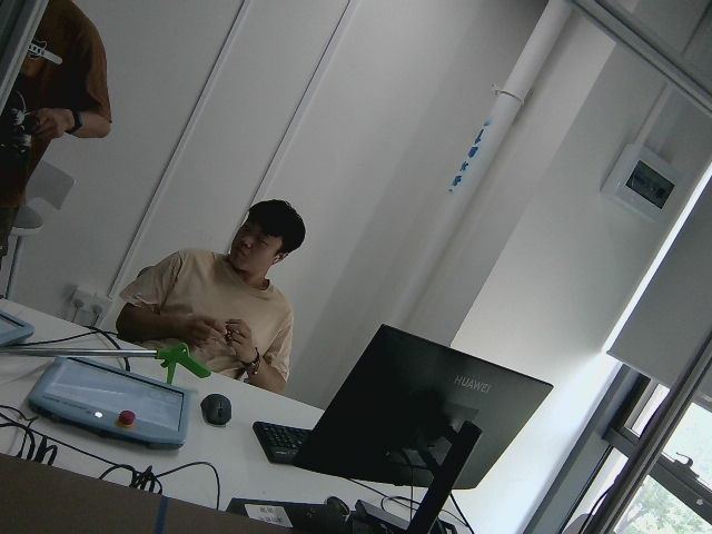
**Please report the distance between the lens and the spot at [382, 46].**
The depth is 255 centimeters.

**how far past the spot at [8, 319] is the spot at [306, 346], depth-wise**
The gap is 172 centimeters.

**Find the distance between the spot at [467, 111] and the camera.**
About 274 centimeters.

